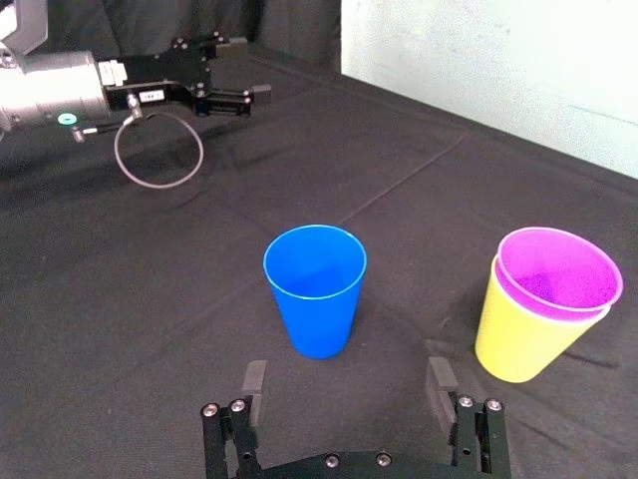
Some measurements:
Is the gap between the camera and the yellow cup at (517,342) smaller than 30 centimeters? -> Yep.
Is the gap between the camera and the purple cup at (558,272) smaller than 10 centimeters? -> Nope.
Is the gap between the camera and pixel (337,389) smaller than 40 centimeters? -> Yep.
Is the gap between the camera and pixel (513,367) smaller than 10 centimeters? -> Nope.
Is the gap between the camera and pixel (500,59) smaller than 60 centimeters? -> Nope.
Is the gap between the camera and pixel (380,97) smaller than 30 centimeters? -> Nope.
